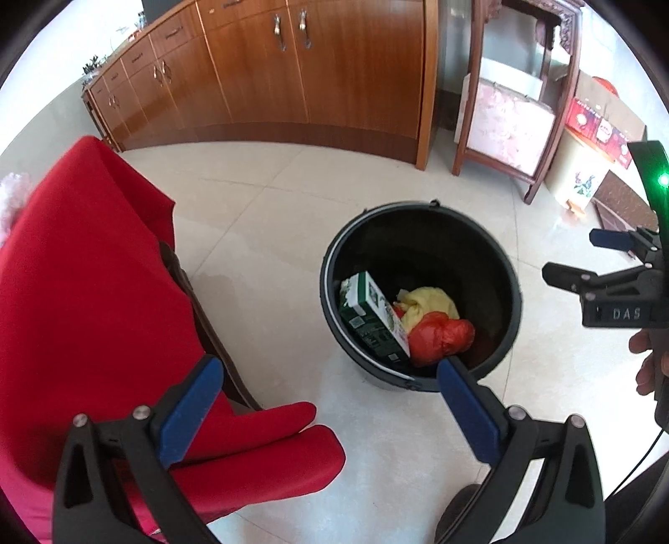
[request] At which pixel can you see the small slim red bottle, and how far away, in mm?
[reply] I can't spot any small slim red bottle.
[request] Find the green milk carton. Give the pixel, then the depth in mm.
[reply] (374,320), 295 mm
